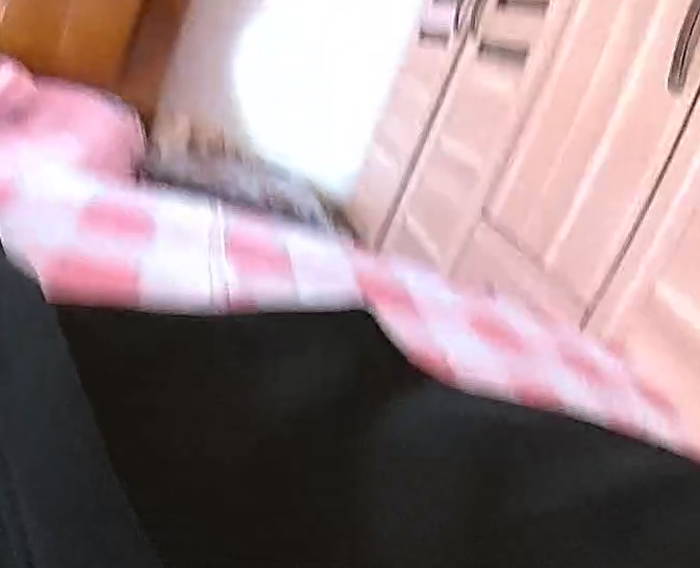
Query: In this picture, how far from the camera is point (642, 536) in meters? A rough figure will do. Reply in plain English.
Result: About 0.3 metres from the camera.
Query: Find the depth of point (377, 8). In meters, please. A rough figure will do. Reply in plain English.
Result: I'd estimate 1.8 metres.
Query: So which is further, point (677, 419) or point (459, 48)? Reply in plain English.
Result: Looks like point (459, 48).
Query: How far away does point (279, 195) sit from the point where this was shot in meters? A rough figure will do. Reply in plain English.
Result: Around 1.7 metres.
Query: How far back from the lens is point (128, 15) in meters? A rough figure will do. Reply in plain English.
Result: 1.5 metres, roughly.
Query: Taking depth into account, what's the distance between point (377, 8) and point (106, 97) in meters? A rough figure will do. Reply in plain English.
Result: Roughly 0.8 metres.
